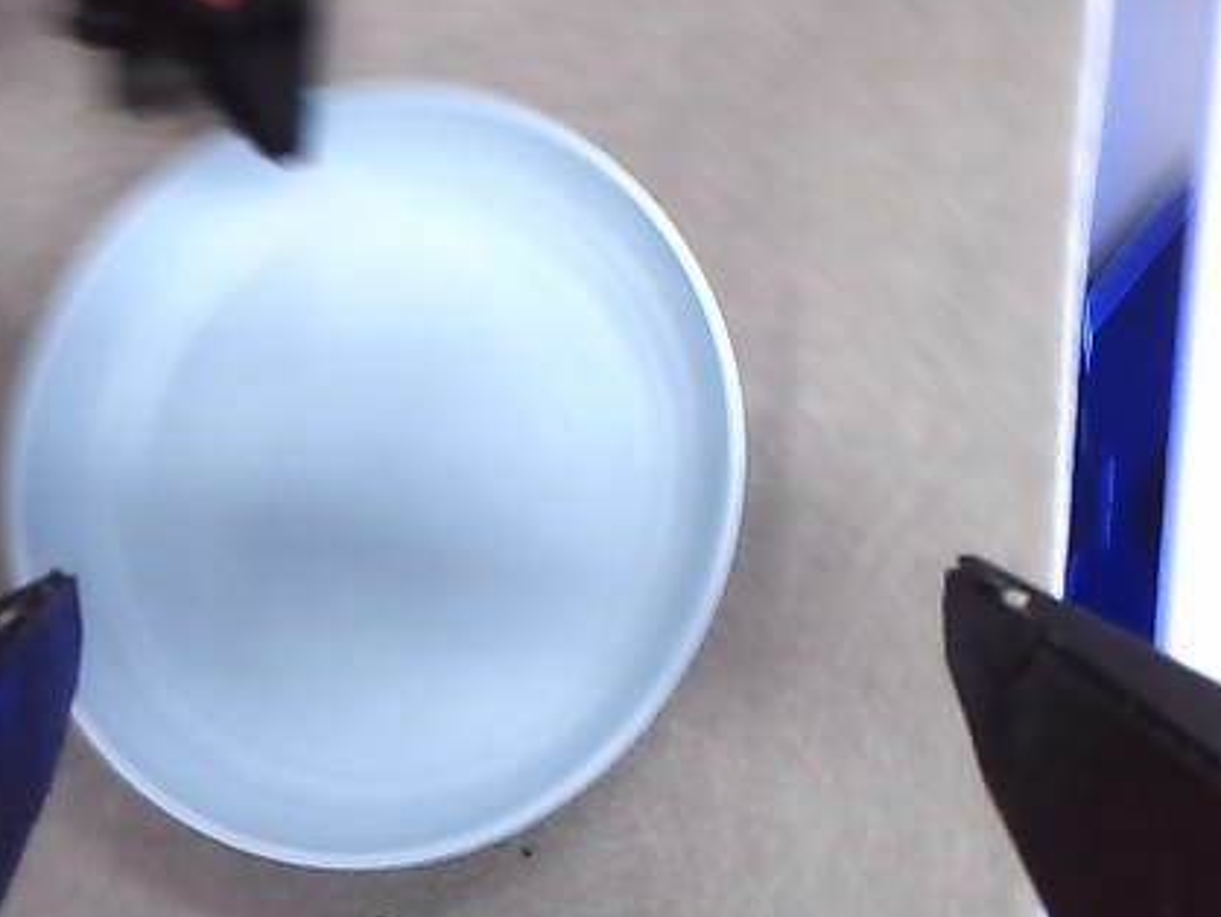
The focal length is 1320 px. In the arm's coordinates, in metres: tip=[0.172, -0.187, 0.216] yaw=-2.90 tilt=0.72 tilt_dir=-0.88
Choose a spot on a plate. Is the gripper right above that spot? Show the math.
Plate: pixel (381, 433)
Where the gripper would land: (826, 669)
Error right in the image ≈ -0.115 m
Error up in the image ≈ 0.065 m
Image right, in the arm's axes = (cos(yaw), sin(yaw)) = (cos(-2.90), sin(-2.90)) = (-0.971, -0.239)
Image up, in the arm's axes = (-sin(yaw), cos(yaw)) = (0.239, -0.971)
Move = error right * image right + error up * image up = -0.115 * (-0.971, -0.239) + 0.065 * (0.239, -0.971) = (0.127, -0.036) m
Target = tip + move = (0.172, -0.187) + (0.127, -0.036) = (0.299, -0.223) m
Length of the move = sqrt(0.127^2 + (-0.036)^2) = 0.132 m
Lined up (within 0.02 m)? 0.132 >= 0.02, so no
